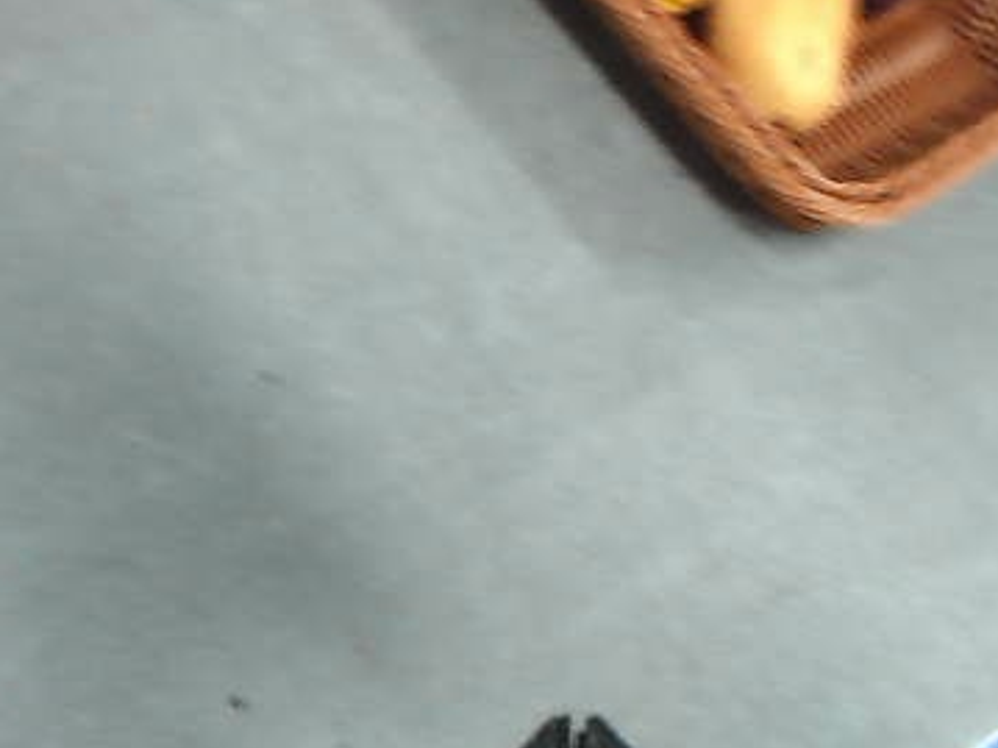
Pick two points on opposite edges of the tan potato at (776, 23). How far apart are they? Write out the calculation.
Actual size: about 5.9 cm
Opposite edges: (707, 23), (857, 23)
Apparent size = 857 - 707 = 150 px
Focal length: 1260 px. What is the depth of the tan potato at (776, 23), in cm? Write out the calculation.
Distance from the camera = focal length * actual size / apparent size = 1260 * 5.9 / 150 = 49.6 cm
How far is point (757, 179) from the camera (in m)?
0.47
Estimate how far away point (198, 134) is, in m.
0.50
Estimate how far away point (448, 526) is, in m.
0.45
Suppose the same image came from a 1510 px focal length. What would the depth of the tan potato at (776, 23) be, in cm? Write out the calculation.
Distance from the camera = focal length * actual size / apparent size = 1510 * 5.9 / 150 = 59.4 cm
